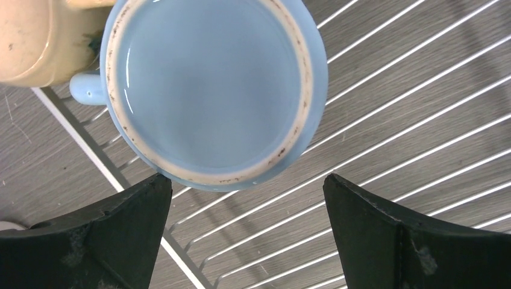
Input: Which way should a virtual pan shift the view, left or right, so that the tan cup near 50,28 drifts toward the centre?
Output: left
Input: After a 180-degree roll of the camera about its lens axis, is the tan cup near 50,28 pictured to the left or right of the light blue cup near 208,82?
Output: right
